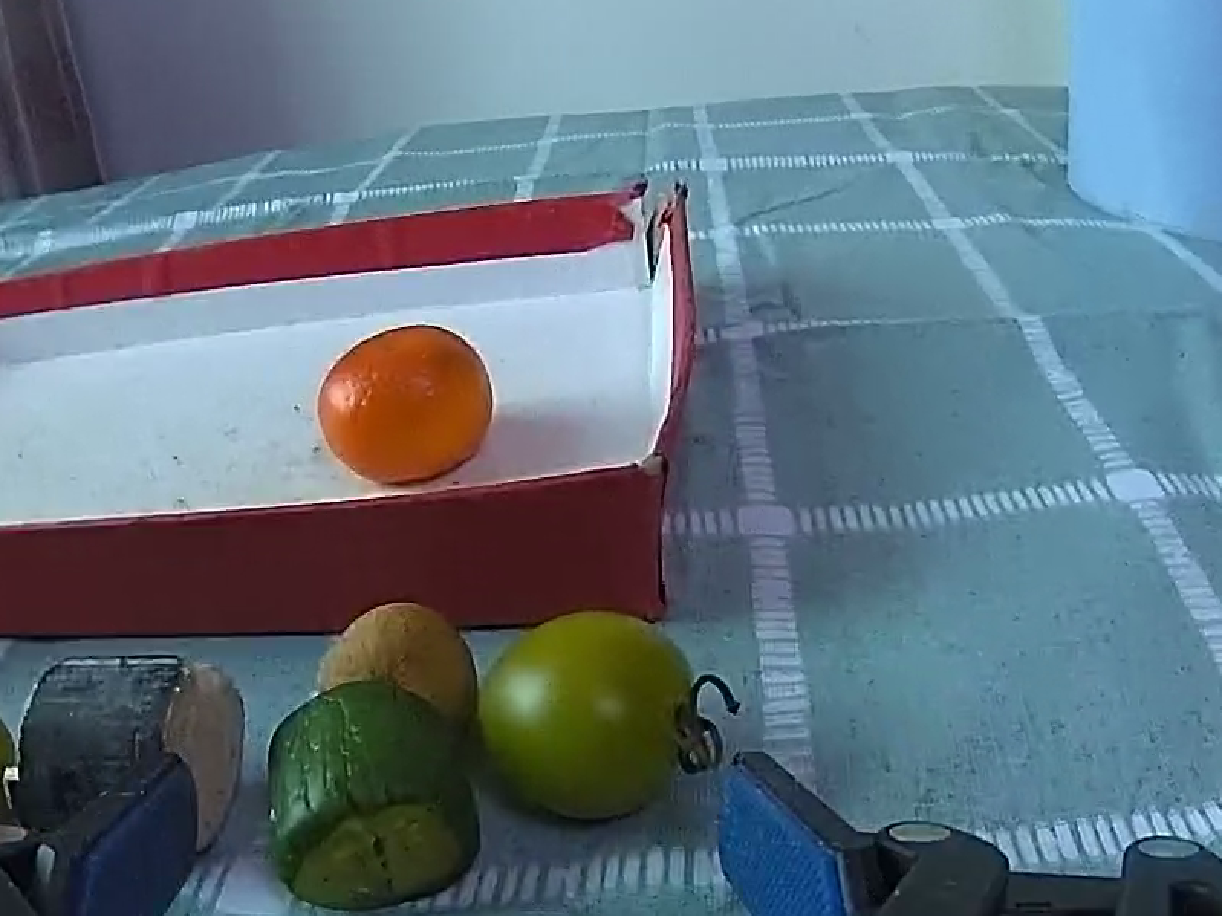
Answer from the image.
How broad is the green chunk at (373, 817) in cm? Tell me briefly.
Just about 3.1 cm.
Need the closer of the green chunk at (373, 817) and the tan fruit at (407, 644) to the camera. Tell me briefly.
The green chunk is in front.
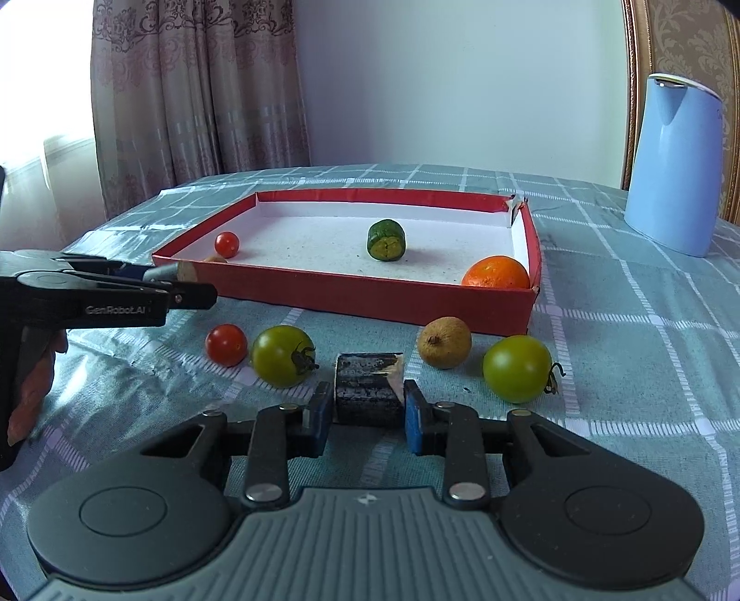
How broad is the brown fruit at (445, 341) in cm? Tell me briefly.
Just about 2.9 cm.
